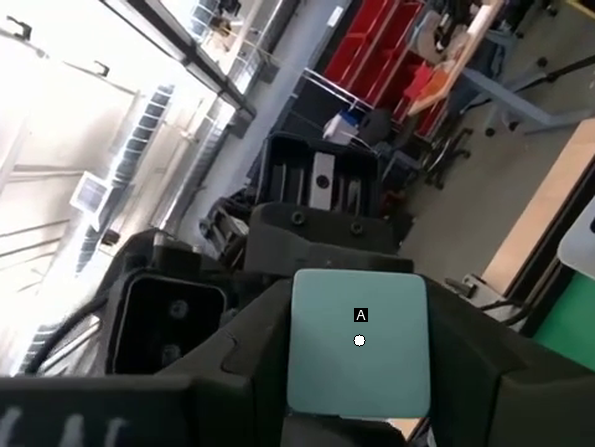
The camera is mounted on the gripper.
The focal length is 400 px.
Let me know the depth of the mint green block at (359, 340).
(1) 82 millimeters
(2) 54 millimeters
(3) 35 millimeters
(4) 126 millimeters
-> (1)
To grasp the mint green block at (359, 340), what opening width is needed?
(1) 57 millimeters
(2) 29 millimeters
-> (2)
